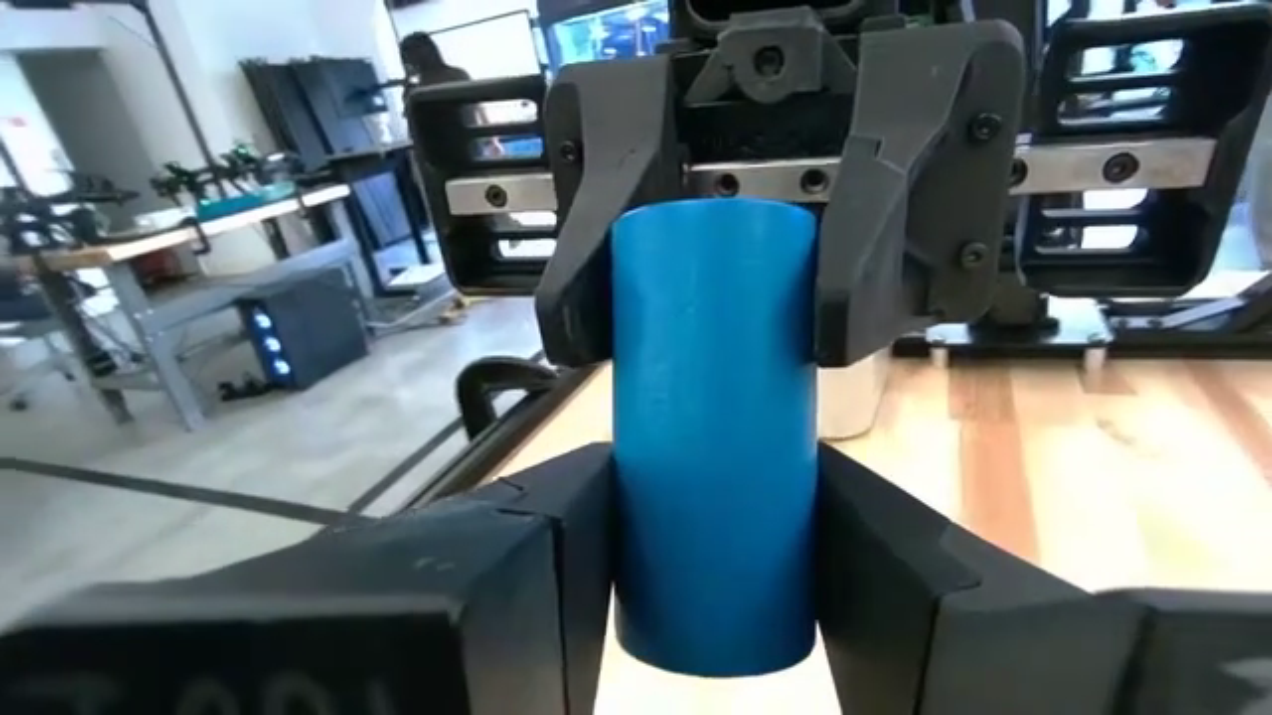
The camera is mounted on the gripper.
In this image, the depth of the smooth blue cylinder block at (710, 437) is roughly 9 cm.
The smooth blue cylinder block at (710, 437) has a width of 3 cm.
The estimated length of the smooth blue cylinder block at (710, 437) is 6 cm.
